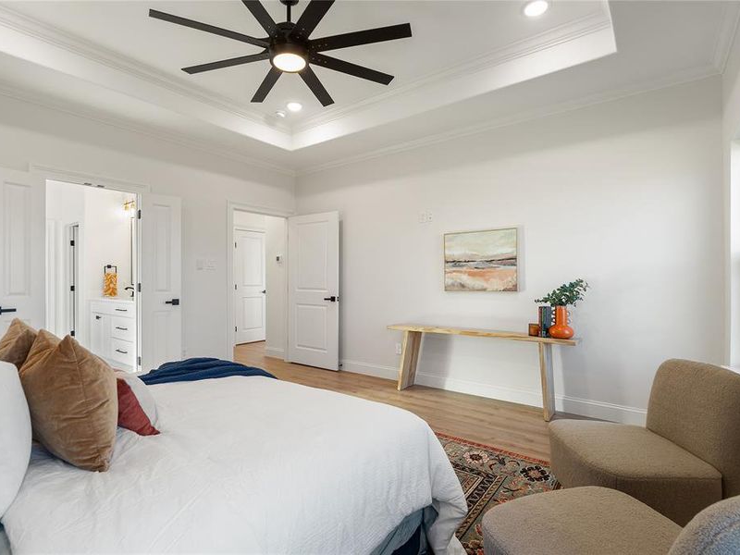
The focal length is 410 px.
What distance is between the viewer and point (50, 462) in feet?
3.92

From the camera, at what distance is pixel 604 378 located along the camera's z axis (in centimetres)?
348

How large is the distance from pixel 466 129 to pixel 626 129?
1.44 metres

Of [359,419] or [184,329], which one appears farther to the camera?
[184,329]

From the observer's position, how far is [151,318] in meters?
4.16

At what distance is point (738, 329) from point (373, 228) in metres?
3.47

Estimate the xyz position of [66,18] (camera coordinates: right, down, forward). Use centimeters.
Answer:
(-214, -182, 285)

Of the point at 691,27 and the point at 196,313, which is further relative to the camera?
the point at 196,313

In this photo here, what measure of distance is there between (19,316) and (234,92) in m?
2.70

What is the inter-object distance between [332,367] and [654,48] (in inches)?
173

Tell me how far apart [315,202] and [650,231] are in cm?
386

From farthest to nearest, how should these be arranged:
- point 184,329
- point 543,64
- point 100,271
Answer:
point 100,271, point 184,329, point 543,64

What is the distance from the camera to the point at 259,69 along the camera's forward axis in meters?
3.52

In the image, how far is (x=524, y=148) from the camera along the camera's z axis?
12.8 ft

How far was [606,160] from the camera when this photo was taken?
11.4 feet

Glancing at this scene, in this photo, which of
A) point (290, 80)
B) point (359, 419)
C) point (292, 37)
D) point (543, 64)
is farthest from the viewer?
point (290, 80)

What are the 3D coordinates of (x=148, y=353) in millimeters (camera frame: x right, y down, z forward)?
(-2257, 777, 4131)

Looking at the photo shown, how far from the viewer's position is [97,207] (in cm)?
565

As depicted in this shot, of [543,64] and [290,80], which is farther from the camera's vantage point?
[290,80]

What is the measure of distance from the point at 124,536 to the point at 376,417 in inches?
35.6

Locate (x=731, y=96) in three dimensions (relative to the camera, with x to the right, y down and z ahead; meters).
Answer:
(2.42, -1.21, 2.73)

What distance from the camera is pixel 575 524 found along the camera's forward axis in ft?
4.03

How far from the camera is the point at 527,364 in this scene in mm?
3866
